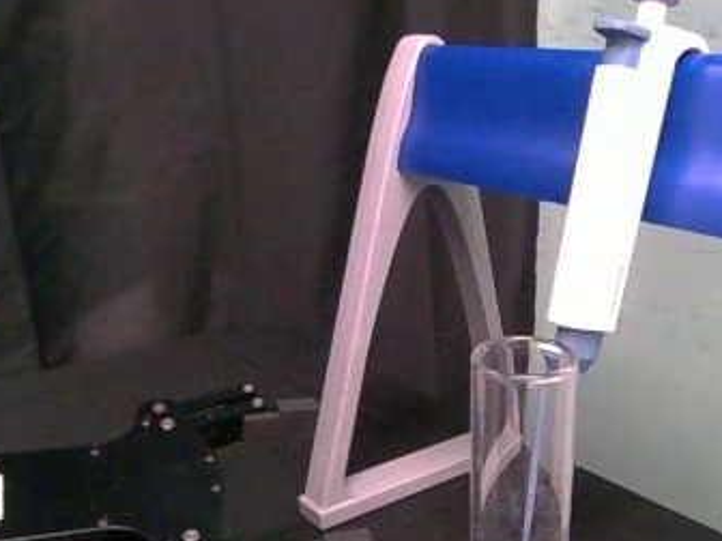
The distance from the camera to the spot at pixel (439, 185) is 491 mm.
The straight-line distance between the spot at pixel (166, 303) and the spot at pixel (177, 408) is 444 mm.
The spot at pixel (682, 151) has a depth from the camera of 325 mm.
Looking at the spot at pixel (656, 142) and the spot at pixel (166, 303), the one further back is the spot at pixel (166, 303).
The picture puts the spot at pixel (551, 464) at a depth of 130 mm.
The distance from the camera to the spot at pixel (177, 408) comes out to 365 mm.
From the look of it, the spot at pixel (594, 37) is 816 mm from the camera.
